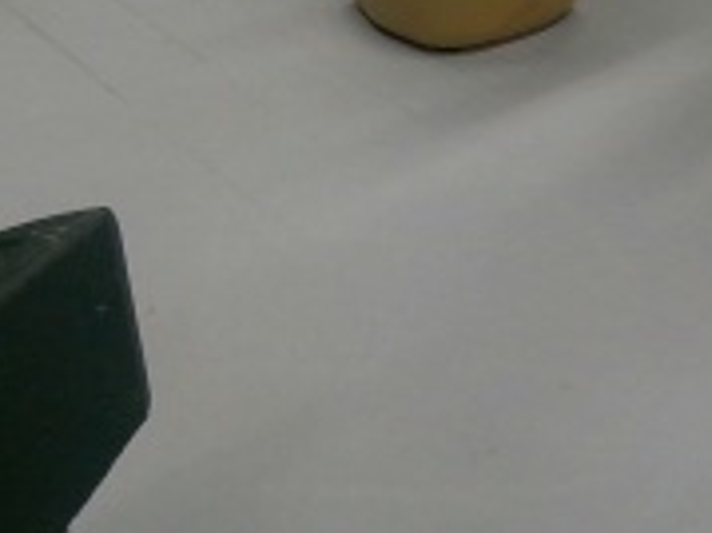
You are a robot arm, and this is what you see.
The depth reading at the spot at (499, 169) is 0.24 m.
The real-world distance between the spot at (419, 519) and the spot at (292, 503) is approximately 0.02 m.
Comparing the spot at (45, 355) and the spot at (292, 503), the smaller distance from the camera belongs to the spot at (45, 355).
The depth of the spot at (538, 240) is 0.21 m.
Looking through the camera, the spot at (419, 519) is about 0.16 m away.
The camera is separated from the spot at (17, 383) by 0.08 m.
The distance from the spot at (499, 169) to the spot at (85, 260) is 0.17 m.
